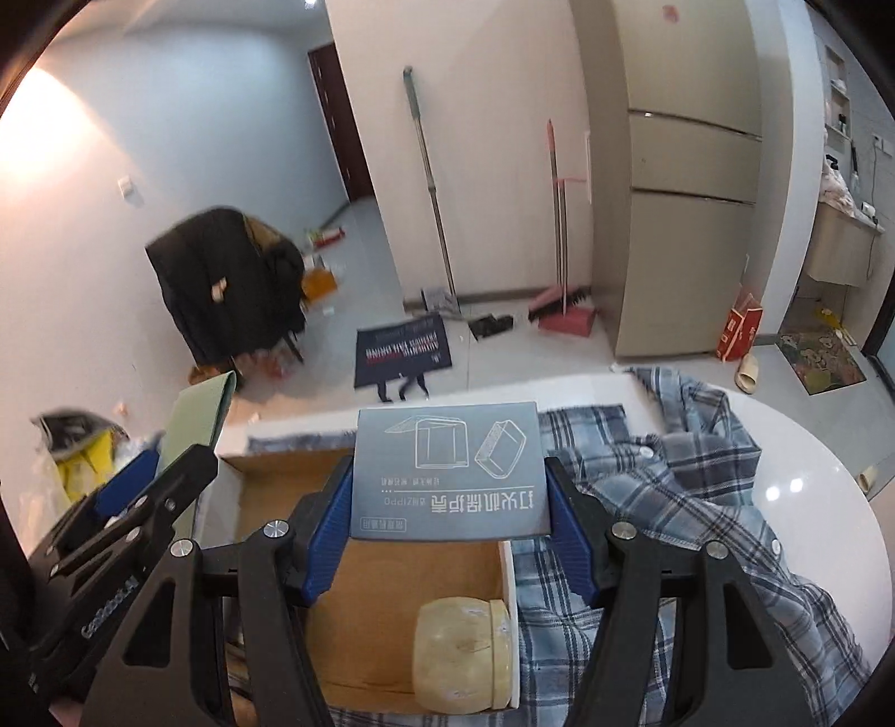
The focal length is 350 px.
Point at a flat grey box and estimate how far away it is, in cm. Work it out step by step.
Position in the image: (448, 470)
Opposite edges: (353, 475), (544, 470)
Size in pixels = √((544 - 353)² + (475 - 470)²) = 191 px
True size ≈ 6.1 cm
Depth = focal length × true size / size in pixels = 350 × 6.1 / 191 = 11.2 cm
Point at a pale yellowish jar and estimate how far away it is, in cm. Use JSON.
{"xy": [465, 655], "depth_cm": 11.8}
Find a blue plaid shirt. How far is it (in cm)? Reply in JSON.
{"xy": [672, 504], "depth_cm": 18.5}
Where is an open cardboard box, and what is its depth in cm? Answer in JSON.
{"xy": [386, 610], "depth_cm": 19.3}
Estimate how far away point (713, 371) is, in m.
1.128
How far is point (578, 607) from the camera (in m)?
0.178
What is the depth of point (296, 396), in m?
1.482
